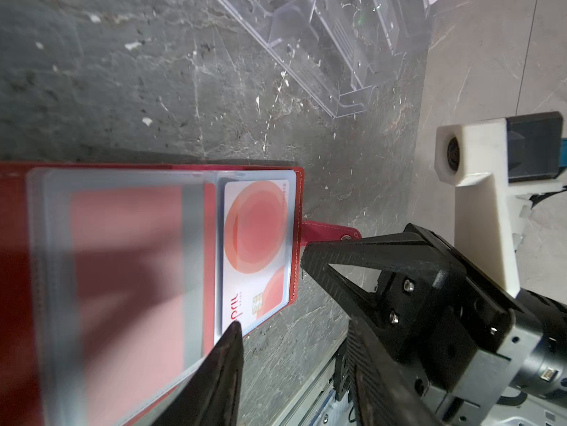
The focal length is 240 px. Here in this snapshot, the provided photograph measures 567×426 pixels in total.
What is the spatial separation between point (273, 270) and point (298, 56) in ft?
0.47

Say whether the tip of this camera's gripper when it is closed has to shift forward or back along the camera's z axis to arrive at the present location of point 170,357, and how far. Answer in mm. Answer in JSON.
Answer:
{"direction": "forward", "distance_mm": 23}

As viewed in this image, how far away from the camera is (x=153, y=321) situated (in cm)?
10.9

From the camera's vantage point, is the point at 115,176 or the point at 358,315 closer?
the point at 115,176

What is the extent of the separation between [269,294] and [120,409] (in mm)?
89

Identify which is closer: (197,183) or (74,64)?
(74,64)

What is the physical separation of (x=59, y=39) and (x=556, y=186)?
0.21 metres

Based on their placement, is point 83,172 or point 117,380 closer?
point 83,172

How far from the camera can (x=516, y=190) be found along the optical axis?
0.11 metres

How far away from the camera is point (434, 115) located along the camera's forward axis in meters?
0.55

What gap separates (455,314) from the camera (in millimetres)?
122

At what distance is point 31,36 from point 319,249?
14.5cm

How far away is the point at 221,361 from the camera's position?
7.4 cm

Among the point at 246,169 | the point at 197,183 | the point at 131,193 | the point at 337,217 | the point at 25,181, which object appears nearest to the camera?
the point at 25,181

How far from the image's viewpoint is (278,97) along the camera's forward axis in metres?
0.16

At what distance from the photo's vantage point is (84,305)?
8.8cm

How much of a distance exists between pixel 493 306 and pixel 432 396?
5.0 cm

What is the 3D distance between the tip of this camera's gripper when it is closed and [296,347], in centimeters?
15.1

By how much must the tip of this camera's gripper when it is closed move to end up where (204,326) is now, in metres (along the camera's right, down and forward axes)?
(-0.046, 0.009, 0.036)

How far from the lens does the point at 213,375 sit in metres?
0.07

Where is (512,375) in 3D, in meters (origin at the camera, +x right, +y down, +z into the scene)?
(0.101, 0.066, 0.102)

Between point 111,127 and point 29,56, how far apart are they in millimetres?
25

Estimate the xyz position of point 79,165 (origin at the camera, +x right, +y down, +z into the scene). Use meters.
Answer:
(-0.067, -0.015, 0.082)

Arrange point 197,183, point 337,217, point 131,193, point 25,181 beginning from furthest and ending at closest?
point 337,217 > point 197,183 > point 131,193 > point 25,181

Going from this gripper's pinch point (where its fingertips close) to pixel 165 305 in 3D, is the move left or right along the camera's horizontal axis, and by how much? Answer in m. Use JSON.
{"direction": "left", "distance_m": 0.058}

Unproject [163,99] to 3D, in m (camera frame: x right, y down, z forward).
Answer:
(-0.051, -0.046, 0.103)

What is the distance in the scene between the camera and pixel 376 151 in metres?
0.33
